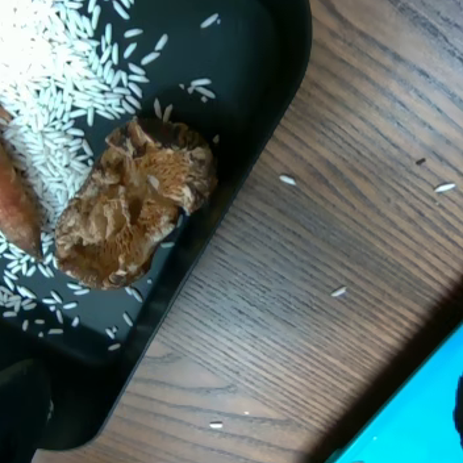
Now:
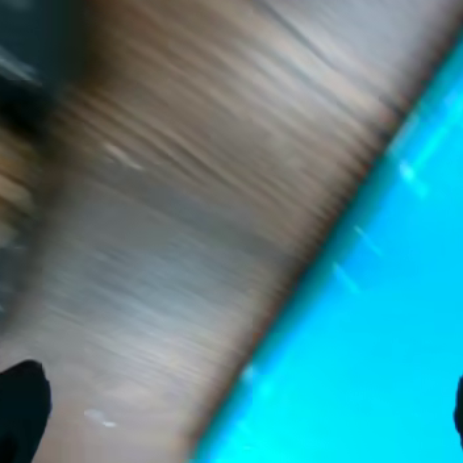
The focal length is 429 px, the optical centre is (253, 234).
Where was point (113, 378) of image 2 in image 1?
[231, 384]
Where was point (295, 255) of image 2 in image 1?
[433, 288]
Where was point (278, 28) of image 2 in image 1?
[454, 59]
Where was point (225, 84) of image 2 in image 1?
[391, 112]
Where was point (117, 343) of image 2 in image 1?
[241, 352]
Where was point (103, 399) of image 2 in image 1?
[217, 403]
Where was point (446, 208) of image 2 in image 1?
out of view
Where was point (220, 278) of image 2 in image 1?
[352, 301]
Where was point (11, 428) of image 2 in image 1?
on the gripper
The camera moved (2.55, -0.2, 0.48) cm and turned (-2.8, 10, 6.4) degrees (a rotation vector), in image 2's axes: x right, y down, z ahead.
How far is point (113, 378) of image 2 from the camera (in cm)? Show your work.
In image 1: (231, 384)
Lens distortion: small
Without the rotation = (231, 384) rotated by (2.8, -10, -6.4) degrees = (172, 369)
Disparity in x = 172 - 113 = 59 px
Pixels from centre = 172 - 253 = -81 px
Depth = (focal length * move right - pixels from centre * move ahead) / disparity = (429 * 2.55 - (-81) * 0.48) / 59 = (1093.95 - (-38.88)) / 59 = 1132.83 / 59 = 19.2 cm
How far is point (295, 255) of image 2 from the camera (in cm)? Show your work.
In image 1: (433, 288)
Lens distortion: small
Without the rotation = (433, 288) rotated by (2.8, -10, -6.4) degrees = (353, 249)
Disparity in x = 353 - 295 = 58 px
Pixels from centre = 353 - 253 = 100 px
Depth = (focal length * move right - pixels from centre * move ahead) / disparity = (429 * 2.55 - 100 * 0.48) / 58 = (1093.95 - 48) / 58 = 1045.95 / 58 = 18.0 cm
